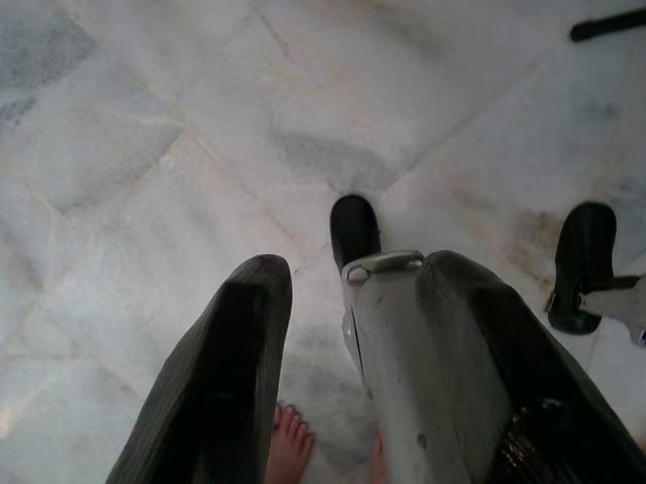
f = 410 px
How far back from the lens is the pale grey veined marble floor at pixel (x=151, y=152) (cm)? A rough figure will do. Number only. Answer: 65
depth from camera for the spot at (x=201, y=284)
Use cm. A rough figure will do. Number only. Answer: 68
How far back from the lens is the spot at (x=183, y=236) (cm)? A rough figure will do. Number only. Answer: 67
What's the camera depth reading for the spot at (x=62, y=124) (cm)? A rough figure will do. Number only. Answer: 66
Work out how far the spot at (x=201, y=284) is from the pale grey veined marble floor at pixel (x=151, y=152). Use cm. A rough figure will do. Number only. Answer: 23
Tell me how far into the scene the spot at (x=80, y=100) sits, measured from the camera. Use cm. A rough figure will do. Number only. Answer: 65
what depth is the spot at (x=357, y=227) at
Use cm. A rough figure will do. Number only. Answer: 61
